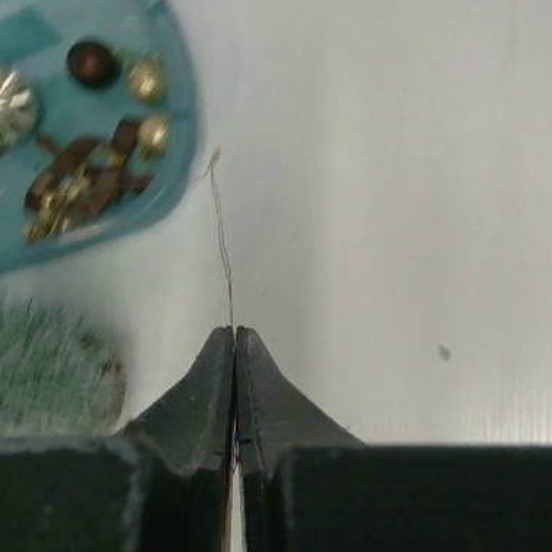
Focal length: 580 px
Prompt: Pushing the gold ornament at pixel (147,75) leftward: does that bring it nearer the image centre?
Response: no

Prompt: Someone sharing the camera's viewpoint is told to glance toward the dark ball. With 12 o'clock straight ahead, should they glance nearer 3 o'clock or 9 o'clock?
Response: 9 o'clock

